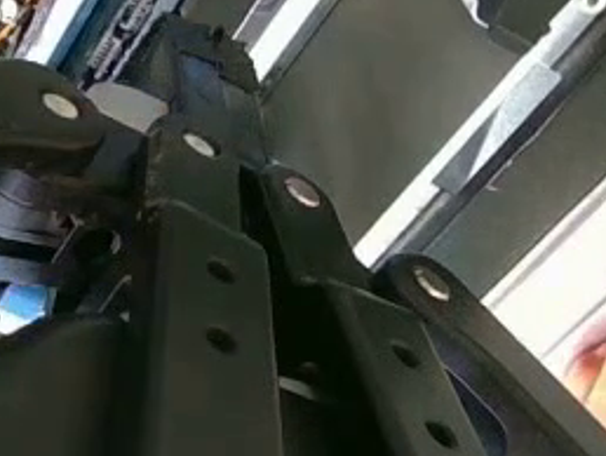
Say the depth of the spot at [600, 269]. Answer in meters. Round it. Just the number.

0.45

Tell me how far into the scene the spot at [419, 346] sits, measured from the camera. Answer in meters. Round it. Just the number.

0.10

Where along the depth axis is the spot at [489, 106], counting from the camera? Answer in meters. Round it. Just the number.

0.19

